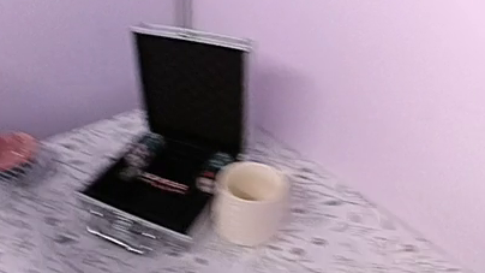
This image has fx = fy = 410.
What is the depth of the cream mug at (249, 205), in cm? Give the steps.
Real size ≈ 11.8 cm
Edges: (245, 245), (255, 162)
Apparent size = √((255 − 245)² + (245 − 162)²) = 84 px
Depth = focal length × real size ÷ apparent size = 410 × 11.8 ÷ 84 = 57.6 cm
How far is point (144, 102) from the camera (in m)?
0.732
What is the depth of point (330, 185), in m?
0.658
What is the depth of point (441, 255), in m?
0.513
